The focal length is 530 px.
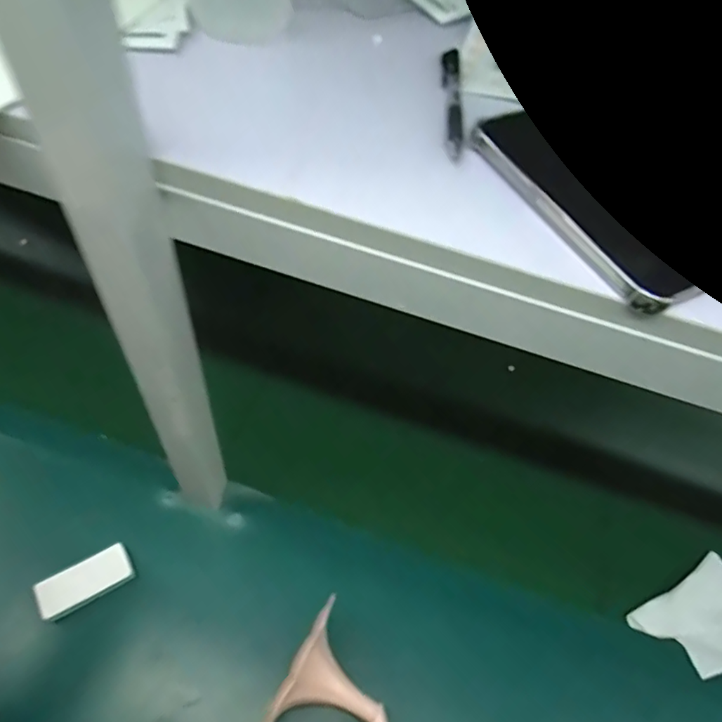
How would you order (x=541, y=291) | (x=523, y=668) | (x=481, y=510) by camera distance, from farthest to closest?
(x=481, y=510)
(x=523, y=668)
(x=541, y=291)

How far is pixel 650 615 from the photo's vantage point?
2.073 feet

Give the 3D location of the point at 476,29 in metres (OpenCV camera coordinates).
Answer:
(0.094, -0.271, 0.432)

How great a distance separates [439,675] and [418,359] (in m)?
0.392

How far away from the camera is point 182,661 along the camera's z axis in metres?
0.592

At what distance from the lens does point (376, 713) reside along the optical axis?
0.486 m

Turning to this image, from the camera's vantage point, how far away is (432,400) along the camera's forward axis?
736 millimetres

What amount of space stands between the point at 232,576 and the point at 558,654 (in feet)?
1.311

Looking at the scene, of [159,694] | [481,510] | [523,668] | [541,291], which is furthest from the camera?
[481,510]

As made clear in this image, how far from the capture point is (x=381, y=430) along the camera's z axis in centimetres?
72.7

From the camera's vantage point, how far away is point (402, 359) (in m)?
0.714

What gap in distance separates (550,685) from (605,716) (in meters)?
0.059

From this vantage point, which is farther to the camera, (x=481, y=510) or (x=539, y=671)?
(x=481, y=510)

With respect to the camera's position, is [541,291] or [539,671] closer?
[541,291]

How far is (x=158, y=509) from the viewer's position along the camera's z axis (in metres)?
0.629

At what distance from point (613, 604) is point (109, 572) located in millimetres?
587

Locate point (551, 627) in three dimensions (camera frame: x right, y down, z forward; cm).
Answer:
(23.3, 32.6, 64.6)

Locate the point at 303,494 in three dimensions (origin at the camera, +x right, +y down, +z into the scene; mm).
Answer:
(-76, 174, 690)

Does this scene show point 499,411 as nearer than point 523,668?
No

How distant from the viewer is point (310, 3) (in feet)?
1.344

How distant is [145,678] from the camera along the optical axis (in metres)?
0.578

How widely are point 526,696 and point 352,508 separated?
29.4 centimetres

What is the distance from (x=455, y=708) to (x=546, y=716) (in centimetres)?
10.1
